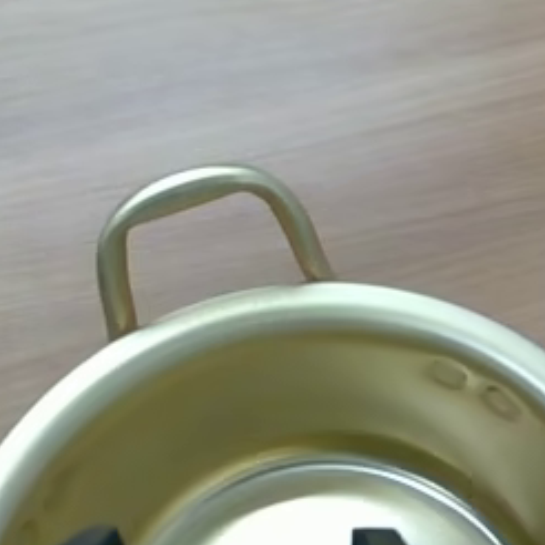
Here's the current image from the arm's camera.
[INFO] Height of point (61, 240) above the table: 0 centimetres
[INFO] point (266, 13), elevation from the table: 0 centimetres
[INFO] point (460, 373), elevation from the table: 6 centimetres
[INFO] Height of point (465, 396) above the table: 6 centimetres
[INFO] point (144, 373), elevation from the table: 7 centimetres
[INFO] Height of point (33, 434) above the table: 7 centimetres
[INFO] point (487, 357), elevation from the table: 6 centimetres
